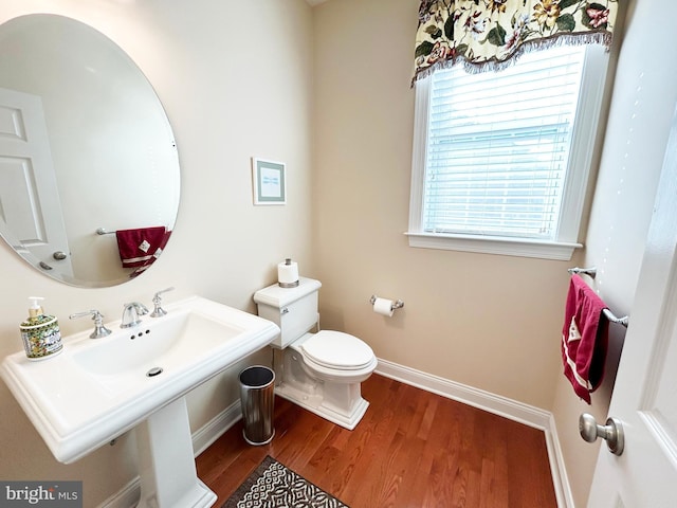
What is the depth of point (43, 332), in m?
0.875
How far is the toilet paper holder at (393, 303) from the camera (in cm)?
198.5
